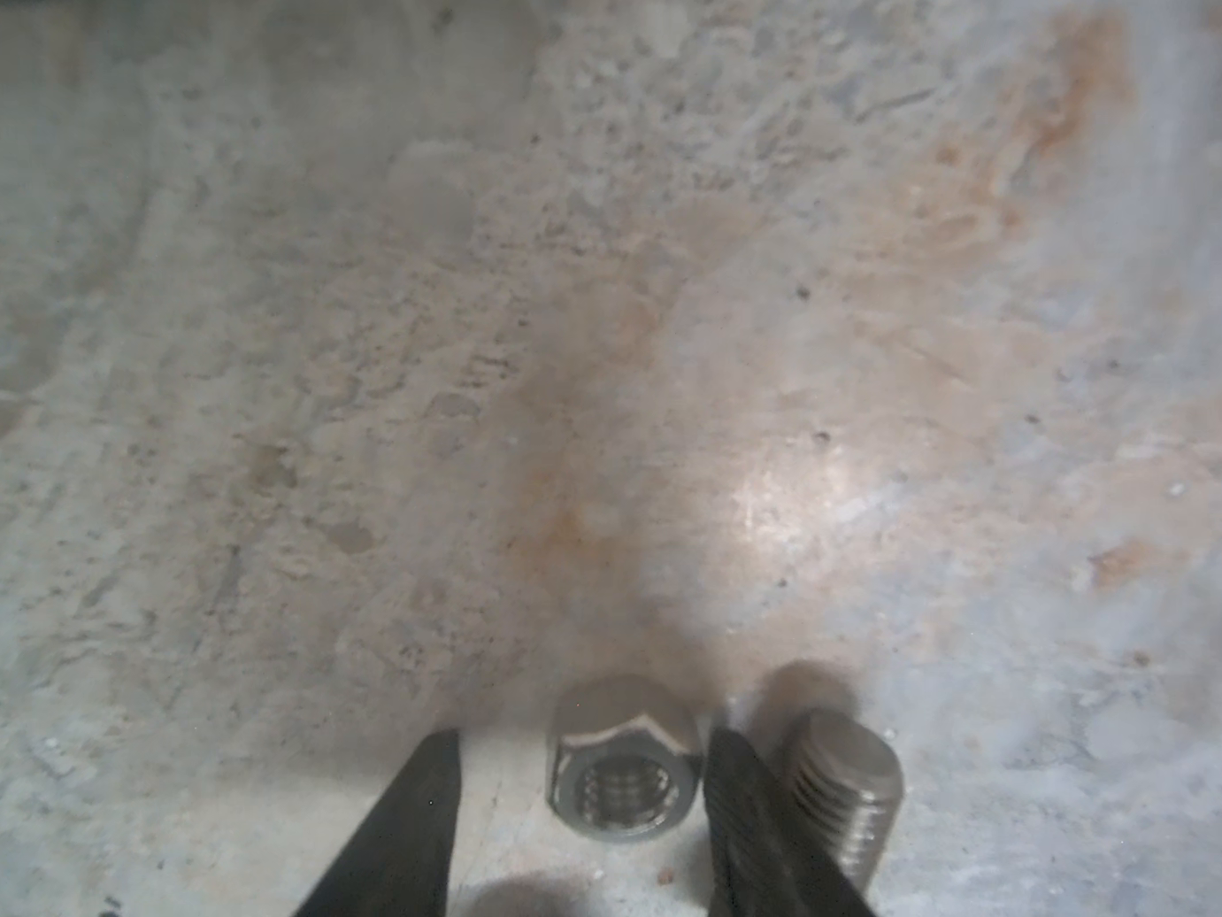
Q1. Before I do anything, I need to know how wide the silver nut at (626,735) is.
A1. Somewhere near 2.3cm.

Q2. What depth would a depth sensor at the camera report for the silver nut at (626,735)?
A2. It's 8.9cm away.

